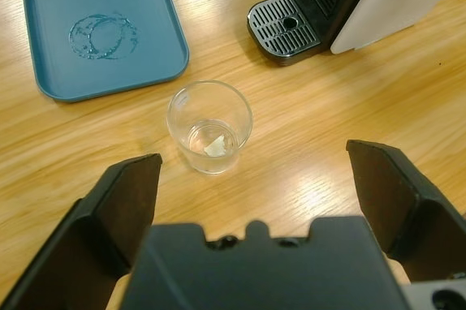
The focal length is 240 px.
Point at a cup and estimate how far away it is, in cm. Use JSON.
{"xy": [210, 127], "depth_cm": 28.8}
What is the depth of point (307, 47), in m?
0.30
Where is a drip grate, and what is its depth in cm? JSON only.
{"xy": [285, 28], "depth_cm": 30.4}
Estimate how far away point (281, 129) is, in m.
0.30
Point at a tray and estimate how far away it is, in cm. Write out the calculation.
Location: (100, 27)
Opposite edges: (29, 34), (174, 10)
Apparent size = √((174 - 29)² + (34 - 10)²) = 147 px
Physical size ≈ 17.2 cm
Depth = focal length · physical size / apparent size = 240 · 17.2 / 147 = 28.1 cm
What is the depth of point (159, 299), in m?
0.04
